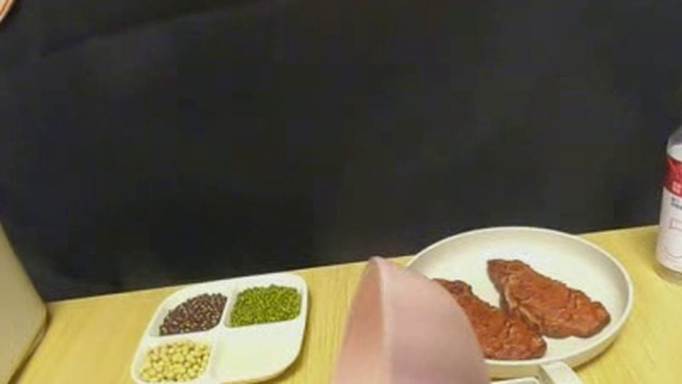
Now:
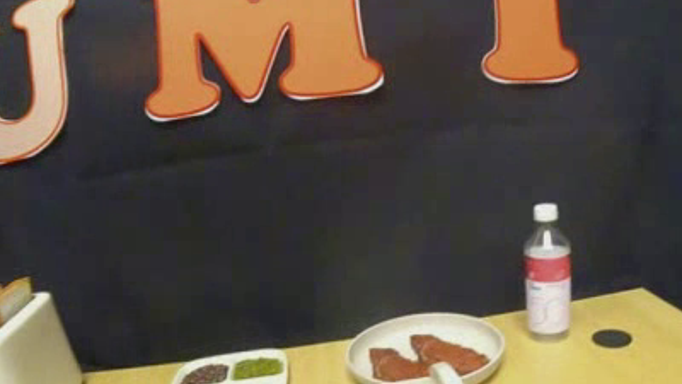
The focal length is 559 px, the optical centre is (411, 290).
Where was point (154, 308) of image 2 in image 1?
[142, 216]
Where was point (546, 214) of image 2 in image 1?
out of view
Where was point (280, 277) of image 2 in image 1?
[307, 172]
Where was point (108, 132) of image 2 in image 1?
out of view
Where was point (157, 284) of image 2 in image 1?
[144, 185]
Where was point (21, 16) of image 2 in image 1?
out of view
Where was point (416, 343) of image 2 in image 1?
[498, 275]
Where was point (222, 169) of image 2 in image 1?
[223, 25]
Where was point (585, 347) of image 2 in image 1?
out of view
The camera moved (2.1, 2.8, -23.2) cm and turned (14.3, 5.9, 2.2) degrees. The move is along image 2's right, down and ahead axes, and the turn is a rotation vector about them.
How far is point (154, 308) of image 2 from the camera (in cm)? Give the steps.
Match in image 1: (142, 216)
Lens distortion: too large to triangulate
Depth ≈ 79.8 cm
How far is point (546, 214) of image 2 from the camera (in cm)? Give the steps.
Match in image 1: out of view, so can't triangulate
Depth ≈ 65.2 cm
